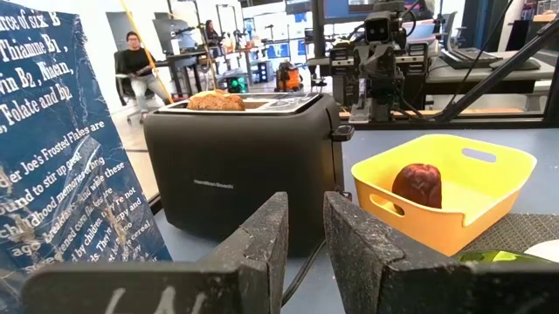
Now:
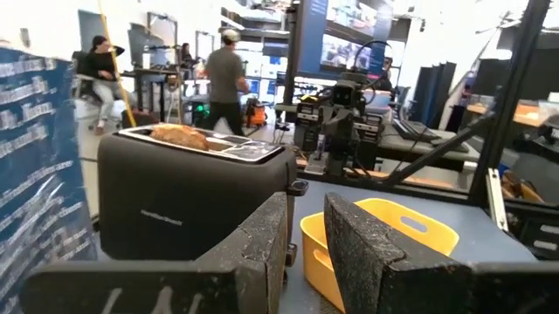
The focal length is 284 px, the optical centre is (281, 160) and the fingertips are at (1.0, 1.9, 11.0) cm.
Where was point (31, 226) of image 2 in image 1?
[79, 184]
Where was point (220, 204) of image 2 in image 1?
[266, 161]
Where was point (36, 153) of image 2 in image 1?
[65, 113]
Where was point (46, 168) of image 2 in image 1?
[81, 130]
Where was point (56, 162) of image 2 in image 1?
[89, 123]
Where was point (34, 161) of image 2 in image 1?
[66, 122]
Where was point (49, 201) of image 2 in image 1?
[91, 161]
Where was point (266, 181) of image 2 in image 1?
[308, 129]
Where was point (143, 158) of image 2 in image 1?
[184, 129]
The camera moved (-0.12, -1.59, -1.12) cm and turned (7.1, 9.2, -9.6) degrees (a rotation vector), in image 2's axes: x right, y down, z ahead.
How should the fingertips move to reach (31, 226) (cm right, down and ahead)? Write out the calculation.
Match in image 1: (79, 184)
Lens distortion: small
Without the rotation = (79, 184) rotated by (-7.1, -9.2, 9.6) degrees = (-7, 182)
Shift in y = 182 - 226 = -44 px
Pixels from centre = 182 - 160 = 22 px
Depth = (focal length * move down - pixels from centre * move ahead) / shift = (284 * (-1.59) - 22 * (-1.12)) / (-44) = (-451.56 - (-24.64)) / (-44) = -426.92 / (-44) = 9.7 cm
Right of the camera: about -8.7 cm
Down from the camera: about 2.3 cm
From the fingertips = (right, down, depth) - fingertips = (-8.7, 2.3, 9.7) - (1.0, 1.9, 11.0) = (-9.7, 0.4, -1.3) cm
If I closed now, would that point be between the fingertips? no
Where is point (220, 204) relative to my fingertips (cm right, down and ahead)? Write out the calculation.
Match in image 1: (266, 161)
Lens distortion: small
Without the rotation = (266, 161) rotated by (-7.1, -9.2, 9.6) degrees = (216, 190)
Shift in y = 190 - 204 = -14 px
Pixels from centre = 190 - 160 = 30 px
Depth = (focal length * move down - pixels from centre * move ahead) / shift = (284 * (-1.59) - 30 * (-1.12)) / (-14) = (-451.56 - (-33.6)) / (-14) = -417.96 / (-14) = 29.9 cm
Right of the camera = (x - centre x) * depth / focal length = (220 - 281) * 29.9 / 284 = -6.4 cm
Down from the camera = (y - centre y) * depth / focal length = (204 - 160) * 29.9 / 284 = 4.6 cm
From the fingertips = (right, down, depth) - fingertips = (-6.4, 4.6, 29.9) - (1.0, 1.9, 11.0) = (-7.4, 2.7, 18.9) cm
If I closed now, would that point be between the fingertips? no
